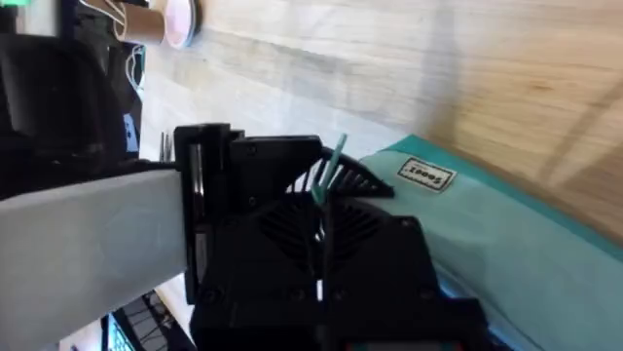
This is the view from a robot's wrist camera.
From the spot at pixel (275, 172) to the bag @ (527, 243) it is 14 cm.
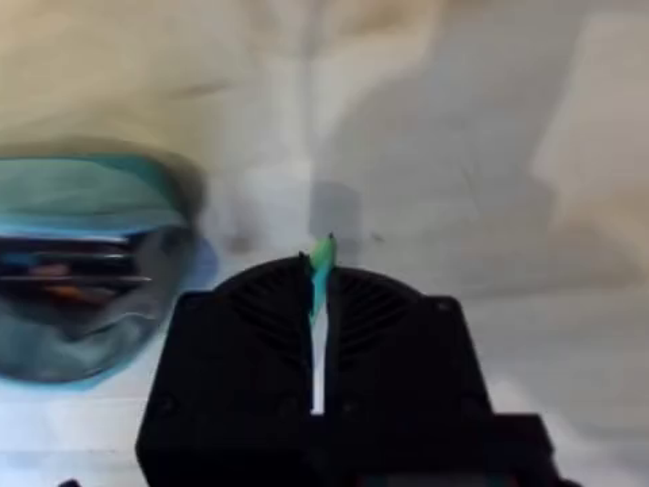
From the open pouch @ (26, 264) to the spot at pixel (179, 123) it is 12 cm.
